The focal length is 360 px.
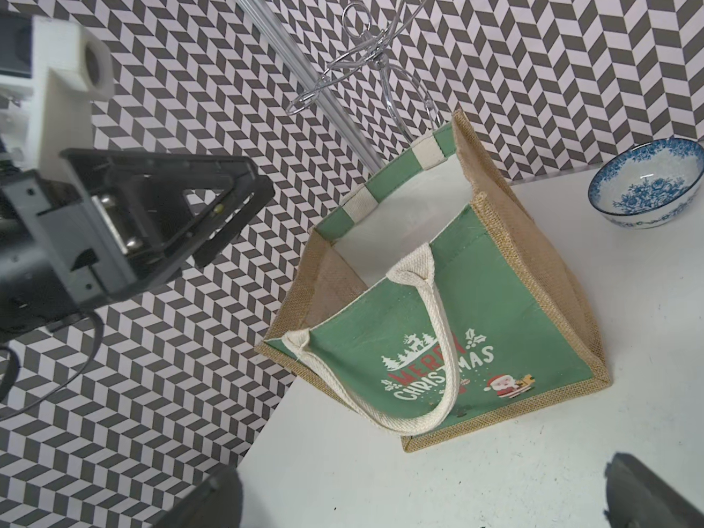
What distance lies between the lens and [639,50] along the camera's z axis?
0.403m

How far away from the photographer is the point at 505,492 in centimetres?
32.5

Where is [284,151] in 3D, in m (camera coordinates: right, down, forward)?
(-0.134, -0.223, 0.802)

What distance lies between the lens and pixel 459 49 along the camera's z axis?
56.2 centimetres

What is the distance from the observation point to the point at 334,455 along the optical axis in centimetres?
52.0

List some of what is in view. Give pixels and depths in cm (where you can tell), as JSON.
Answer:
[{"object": "canvas bag", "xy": [502, 330], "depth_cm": 29.5}, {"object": "rope handle", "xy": [441, 330]}]

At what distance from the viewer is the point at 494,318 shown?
0.289 meters

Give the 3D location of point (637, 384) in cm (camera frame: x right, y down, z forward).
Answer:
(26.9, 10.6, 29.9)

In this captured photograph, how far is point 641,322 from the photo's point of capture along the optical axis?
331mm

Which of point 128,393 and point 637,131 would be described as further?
point 128,393

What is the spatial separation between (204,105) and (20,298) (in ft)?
1.916

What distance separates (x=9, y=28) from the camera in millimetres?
213

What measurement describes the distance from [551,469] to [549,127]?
476 millimetres

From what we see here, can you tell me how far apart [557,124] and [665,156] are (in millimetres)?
168

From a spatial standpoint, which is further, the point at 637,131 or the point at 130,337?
the point at 130,337

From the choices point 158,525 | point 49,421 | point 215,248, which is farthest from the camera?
point 49,421

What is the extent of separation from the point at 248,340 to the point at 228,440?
191 mm

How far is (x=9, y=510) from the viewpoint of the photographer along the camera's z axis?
58.9 centimetres
